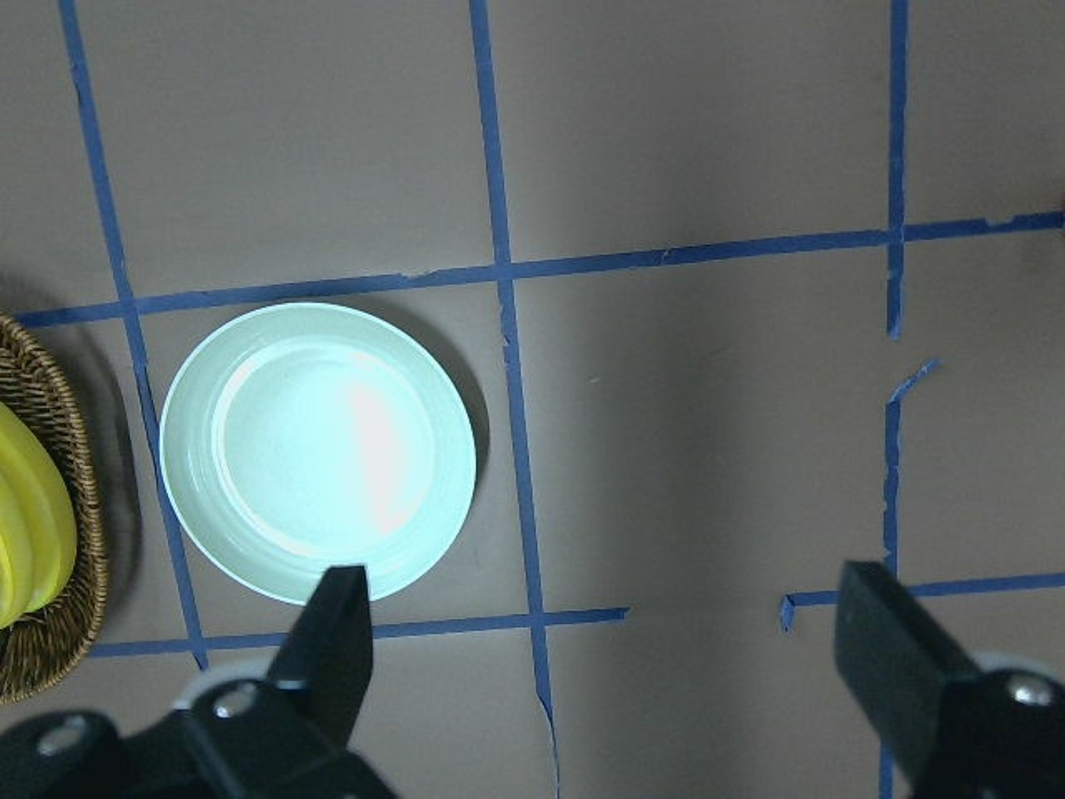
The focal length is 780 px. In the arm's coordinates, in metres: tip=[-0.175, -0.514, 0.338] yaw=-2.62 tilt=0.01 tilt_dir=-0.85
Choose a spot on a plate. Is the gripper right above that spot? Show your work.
Plate: at (317, 436)
Going straight down, the gripper lands at: (577, 351)
Offset right in the picture ≈ -0.166 m
Offset up in the picture ≈ -0.051 m
Picture right, in the arm's axes = (cos(yaw), sin(yaw)) = (cos(-2.62), sin(-2.62)) = (-0.867, -0.498)
Picture up, in the arm's axes = (-sin(yaw), cos(yaw)) = (0.498, -0.867)
Move = offset right × picture right + offset up × picture up = -0.166 × (-0.867, -0.498) + (-0.051) × (0.498, -0.867) = (0.119, 0.127) m
Goal = tip + move = (-0.175, -0.514) + (0.119, 0.127) = (-0.056, -0.387) m
Length of the move = √(0.119² + 0.127²) = 0.174 m
Lined up (within 0.02 m)? 0.174 ≥ 0.02, so no
